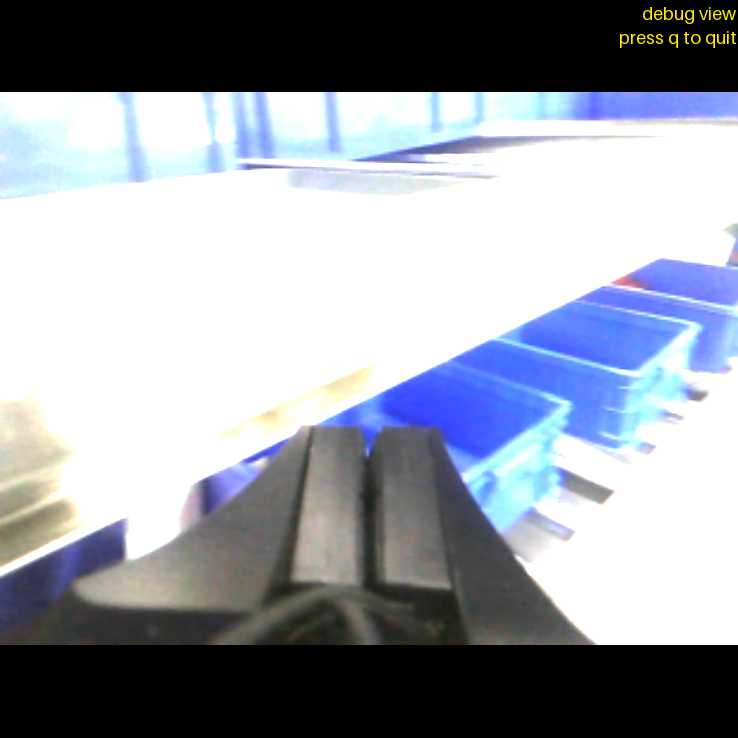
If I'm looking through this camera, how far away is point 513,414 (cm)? 89.9
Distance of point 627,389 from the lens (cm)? 87.8
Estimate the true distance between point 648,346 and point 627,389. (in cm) 18.8
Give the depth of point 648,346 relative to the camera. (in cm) 102.0
